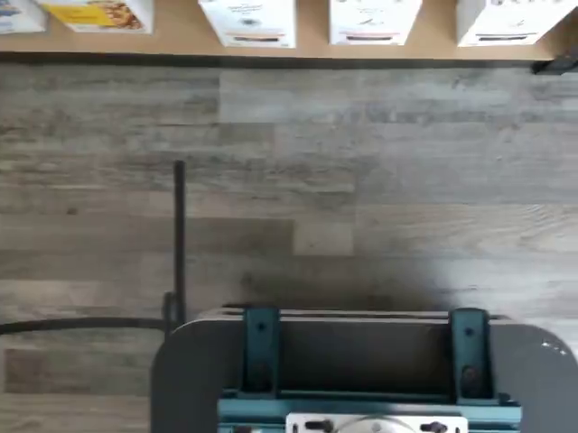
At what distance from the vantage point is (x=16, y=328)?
39.74 inches

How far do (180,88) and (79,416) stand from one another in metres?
0.62

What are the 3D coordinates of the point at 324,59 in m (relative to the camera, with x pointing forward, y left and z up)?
(0.915, -0.047, 0.279)

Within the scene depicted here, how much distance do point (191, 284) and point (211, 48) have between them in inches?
16.22

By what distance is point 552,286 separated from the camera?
947 mm

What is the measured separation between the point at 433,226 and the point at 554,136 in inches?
10.17

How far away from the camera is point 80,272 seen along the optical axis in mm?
999

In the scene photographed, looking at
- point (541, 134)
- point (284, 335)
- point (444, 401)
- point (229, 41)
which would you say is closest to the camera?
point (444, 401)

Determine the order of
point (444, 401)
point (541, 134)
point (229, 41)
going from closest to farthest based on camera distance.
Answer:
point (444, 401)
point (229, 41)
point (541, 134)

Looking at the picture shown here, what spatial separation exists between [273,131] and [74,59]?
37.4 cm

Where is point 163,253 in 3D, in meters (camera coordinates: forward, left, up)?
(0.989, 0.241, -0.050)

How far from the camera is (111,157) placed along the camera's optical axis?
99.4 cm

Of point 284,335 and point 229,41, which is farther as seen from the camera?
point 229,41

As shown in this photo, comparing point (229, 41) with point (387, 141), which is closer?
point (229, 41)

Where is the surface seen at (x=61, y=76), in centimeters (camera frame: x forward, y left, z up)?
(100.1, 42.8, 27.4)

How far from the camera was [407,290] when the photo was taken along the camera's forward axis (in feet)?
3.15

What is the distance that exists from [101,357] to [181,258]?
0.23m

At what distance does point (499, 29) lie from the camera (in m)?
0.80

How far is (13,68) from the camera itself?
3.302 ft

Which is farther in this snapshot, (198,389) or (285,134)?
(285,134)

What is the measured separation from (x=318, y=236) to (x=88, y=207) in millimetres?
421

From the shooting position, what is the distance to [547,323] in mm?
948

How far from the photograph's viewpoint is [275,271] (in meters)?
0.98
